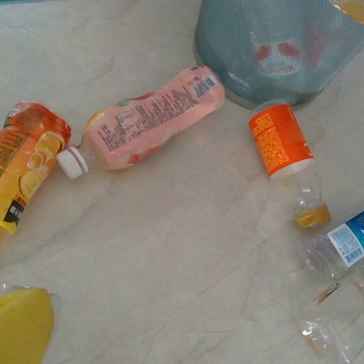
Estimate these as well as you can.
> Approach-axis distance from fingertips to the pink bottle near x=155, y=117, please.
11.5 inches
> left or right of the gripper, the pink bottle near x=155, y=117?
left
